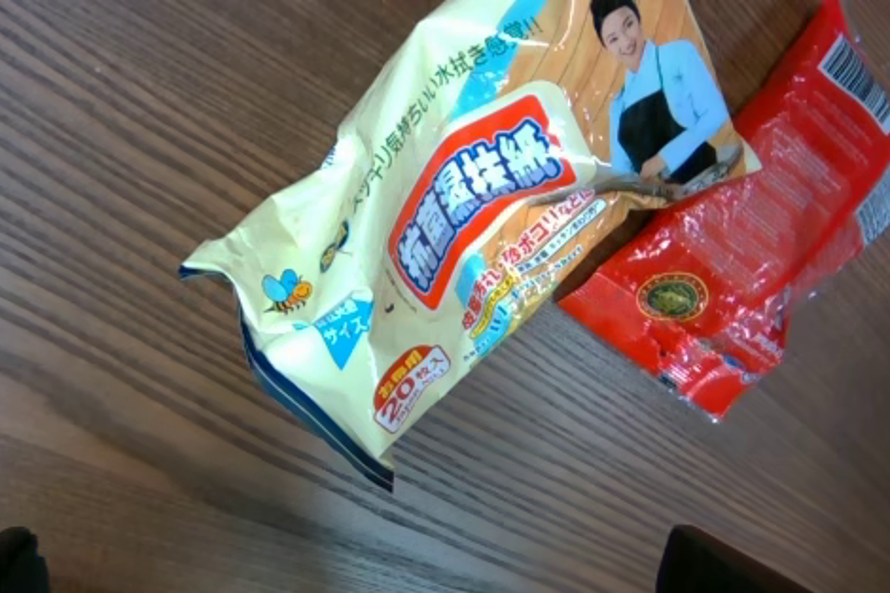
Input: Would shifting the gripper to the left, as the camera sees it, shrink its sideways misalignment with the white barcode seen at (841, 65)?
Output: no
Input: Would a rule saying the gripper must be to the right of the white barcode, in the camera's view, be satisfied?
Output: no
